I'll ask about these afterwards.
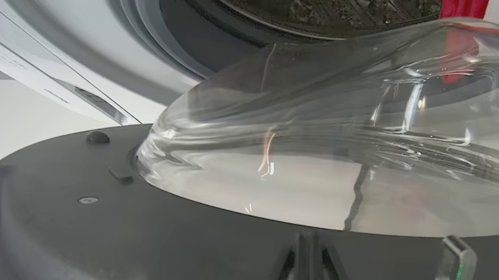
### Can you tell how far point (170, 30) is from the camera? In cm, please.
28

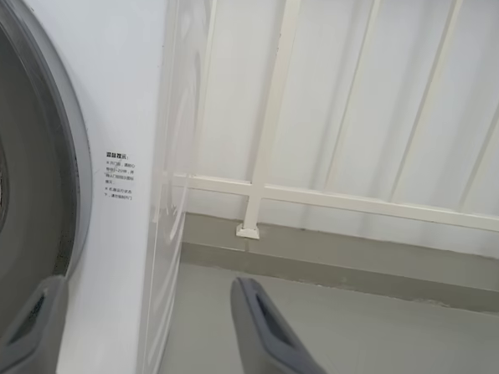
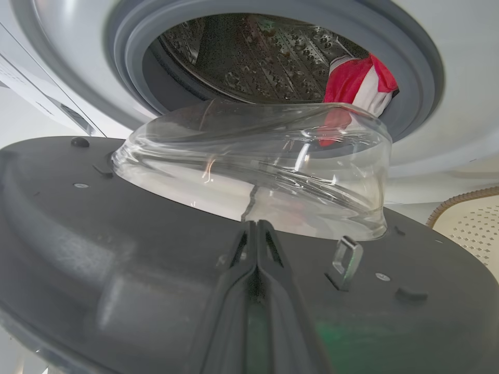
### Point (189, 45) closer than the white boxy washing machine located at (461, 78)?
No

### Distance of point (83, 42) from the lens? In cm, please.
22

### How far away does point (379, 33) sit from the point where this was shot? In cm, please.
15

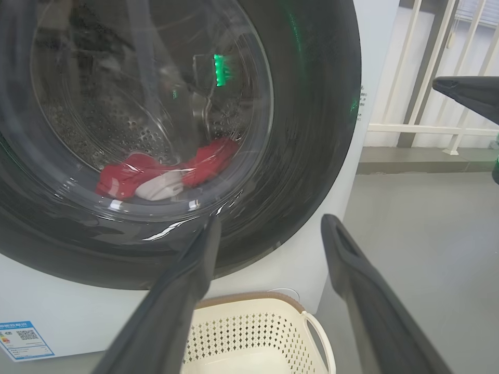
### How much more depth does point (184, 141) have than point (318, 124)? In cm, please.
13

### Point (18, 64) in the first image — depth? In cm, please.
37

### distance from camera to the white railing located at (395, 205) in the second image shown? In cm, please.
120

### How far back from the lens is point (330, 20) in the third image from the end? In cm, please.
111

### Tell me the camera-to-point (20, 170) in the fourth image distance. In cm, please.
31

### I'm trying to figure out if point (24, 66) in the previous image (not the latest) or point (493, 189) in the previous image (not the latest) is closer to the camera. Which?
point (24, 66) in the previous image (not the latest)

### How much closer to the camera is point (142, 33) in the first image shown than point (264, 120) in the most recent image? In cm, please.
5

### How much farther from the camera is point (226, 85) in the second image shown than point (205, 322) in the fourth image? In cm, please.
67

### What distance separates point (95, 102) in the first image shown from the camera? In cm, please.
46

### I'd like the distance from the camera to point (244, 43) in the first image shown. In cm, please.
39

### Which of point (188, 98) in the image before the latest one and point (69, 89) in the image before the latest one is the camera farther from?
point (188, 98) in the image before the latest one

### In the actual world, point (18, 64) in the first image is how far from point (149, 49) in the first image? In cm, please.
14

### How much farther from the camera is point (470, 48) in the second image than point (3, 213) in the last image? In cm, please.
82

